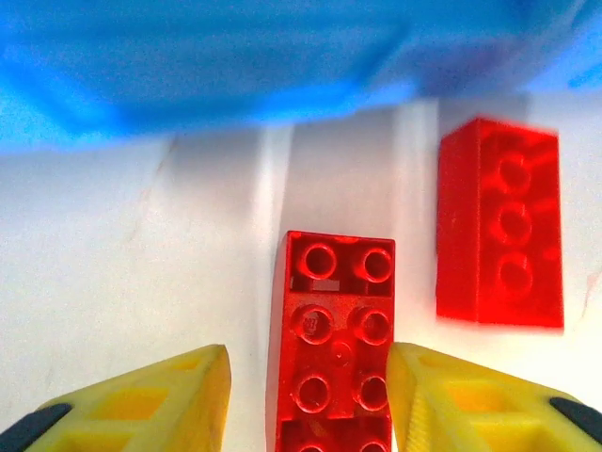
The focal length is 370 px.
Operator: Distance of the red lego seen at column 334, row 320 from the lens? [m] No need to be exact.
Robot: Approximately 0.10 meters
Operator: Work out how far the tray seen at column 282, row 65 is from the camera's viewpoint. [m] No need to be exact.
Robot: Approximately 0.07 meters
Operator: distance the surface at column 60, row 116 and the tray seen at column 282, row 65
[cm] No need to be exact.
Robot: Approximately 4 centimeters
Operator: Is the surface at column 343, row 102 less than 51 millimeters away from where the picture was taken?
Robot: No
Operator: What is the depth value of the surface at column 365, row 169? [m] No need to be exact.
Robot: Approximately 0.13 meters
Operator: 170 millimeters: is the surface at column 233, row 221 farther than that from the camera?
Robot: No
